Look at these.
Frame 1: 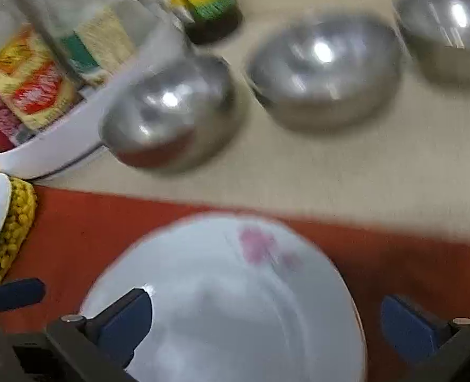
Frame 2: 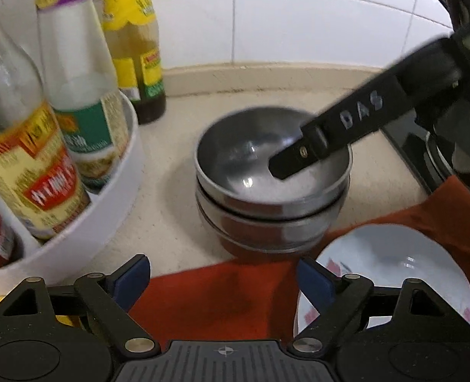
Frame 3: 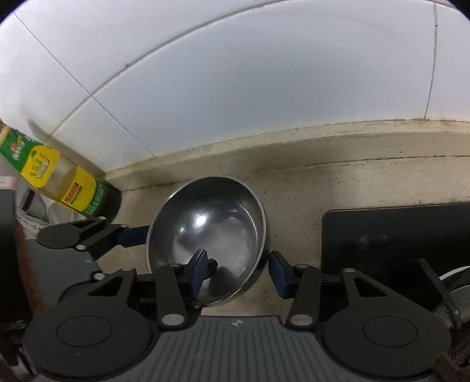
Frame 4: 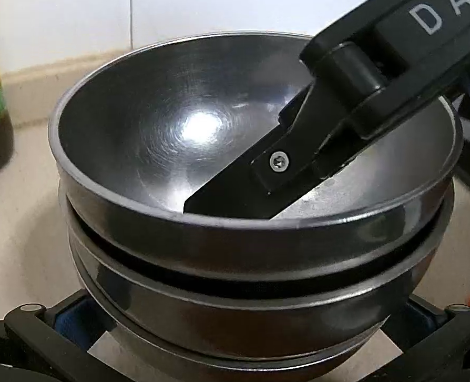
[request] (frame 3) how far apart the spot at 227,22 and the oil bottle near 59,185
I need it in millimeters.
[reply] I'd say 295 mm.
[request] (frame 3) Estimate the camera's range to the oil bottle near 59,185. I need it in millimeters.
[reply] 238 mm, roughly.
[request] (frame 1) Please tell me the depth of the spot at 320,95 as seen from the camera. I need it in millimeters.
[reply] Close to 274 mm.
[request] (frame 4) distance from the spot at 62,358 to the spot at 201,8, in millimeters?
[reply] Roughly 311 mm in a straight line.
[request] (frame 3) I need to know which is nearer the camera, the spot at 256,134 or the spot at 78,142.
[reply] The spot at 256,134 is the nearer one.
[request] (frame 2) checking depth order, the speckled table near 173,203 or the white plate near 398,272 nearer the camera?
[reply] the white plate
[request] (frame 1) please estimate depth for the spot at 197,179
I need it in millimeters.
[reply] 323 mm or so.
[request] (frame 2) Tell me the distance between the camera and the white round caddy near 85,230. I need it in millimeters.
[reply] I'd say 198 mm.
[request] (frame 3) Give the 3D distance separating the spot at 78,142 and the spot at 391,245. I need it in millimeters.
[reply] Close to 413 mm.
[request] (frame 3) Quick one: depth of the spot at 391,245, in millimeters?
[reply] Maybe 154 mm.
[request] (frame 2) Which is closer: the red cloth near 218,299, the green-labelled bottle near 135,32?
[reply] Should be the red cloth.
